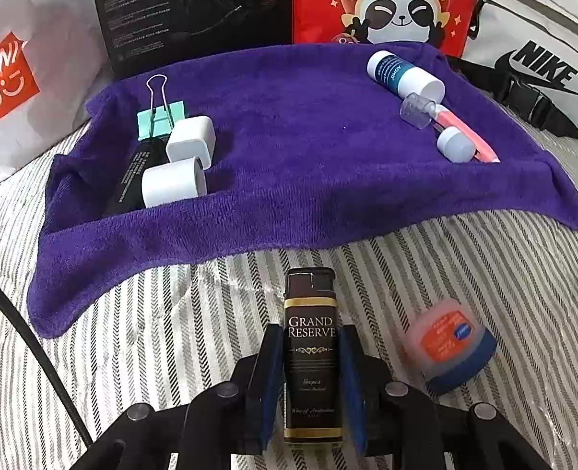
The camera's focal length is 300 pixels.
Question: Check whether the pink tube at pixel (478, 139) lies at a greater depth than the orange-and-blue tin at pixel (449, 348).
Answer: Yes.

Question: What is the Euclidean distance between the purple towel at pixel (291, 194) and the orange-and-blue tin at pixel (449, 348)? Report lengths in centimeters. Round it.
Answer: 9

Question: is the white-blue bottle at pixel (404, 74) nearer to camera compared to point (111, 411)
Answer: No.

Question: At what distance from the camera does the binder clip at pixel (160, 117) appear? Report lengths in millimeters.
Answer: 209

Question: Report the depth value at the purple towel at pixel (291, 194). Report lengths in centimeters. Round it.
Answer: 13

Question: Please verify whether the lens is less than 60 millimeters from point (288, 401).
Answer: No.

